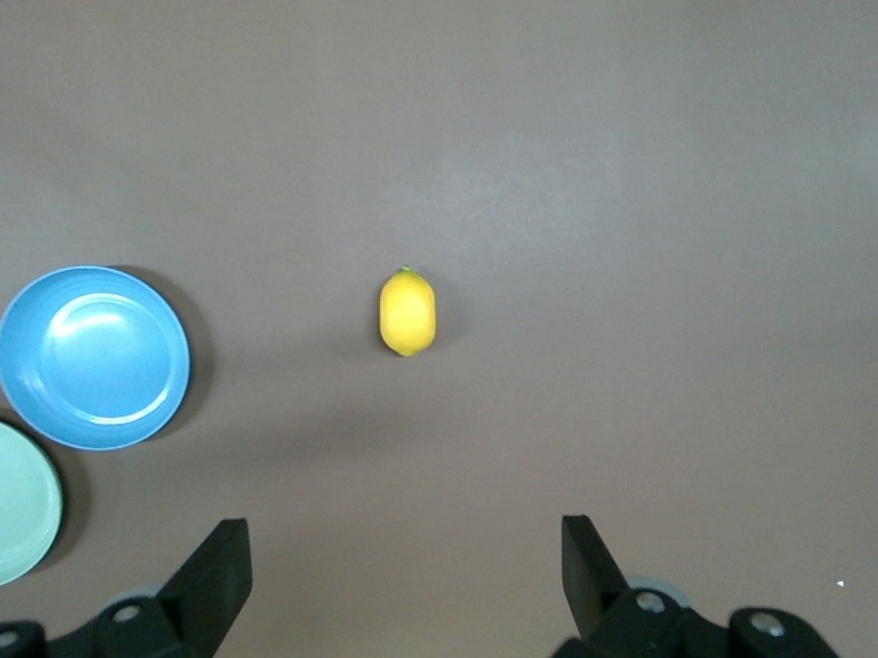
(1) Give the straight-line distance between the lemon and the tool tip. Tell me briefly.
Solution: 37.8 centimeters away.
